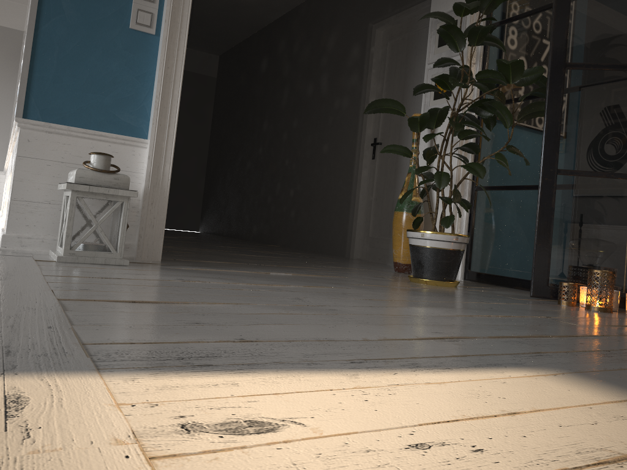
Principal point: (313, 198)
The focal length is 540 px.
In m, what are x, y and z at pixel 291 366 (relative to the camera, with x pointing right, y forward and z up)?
(-0.04, 0.93, -0.29)

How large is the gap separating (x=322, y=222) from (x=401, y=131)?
4.35 feet

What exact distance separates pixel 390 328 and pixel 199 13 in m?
6.85

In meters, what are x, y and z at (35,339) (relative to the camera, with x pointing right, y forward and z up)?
(-0.48, 0.93, -0.24)

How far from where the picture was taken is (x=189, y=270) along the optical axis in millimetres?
2388

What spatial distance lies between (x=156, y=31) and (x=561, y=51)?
2.07 meters

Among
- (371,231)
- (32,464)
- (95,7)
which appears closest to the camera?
(32,464)

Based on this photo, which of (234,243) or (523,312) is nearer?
(523,312)

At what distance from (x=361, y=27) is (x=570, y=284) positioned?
3.65m

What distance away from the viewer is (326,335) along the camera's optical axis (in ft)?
4.08

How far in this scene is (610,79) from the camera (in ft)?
8.99

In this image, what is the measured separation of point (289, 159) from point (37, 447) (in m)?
5.99

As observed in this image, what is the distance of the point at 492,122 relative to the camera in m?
3.29

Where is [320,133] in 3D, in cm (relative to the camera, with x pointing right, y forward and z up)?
(8, 590, 71)

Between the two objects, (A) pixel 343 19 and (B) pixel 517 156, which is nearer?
(B) pixel 517 156

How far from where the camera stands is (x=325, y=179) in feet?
18.7

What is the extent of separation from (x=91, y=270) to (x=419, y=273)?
1748 mm

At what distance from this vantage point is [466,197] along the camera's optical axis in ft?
12.3

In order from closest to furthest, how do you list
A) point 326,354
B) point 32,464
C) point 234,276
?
point 32,464
point 326,354
point 234,276

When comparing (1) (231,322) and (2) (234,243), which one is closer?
(1) (231,322)

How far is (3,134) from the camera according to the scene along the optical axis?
7.60 meters

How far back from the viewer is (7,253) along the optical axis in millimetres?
2287

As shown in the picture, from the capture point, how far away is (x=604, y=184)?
2.71m
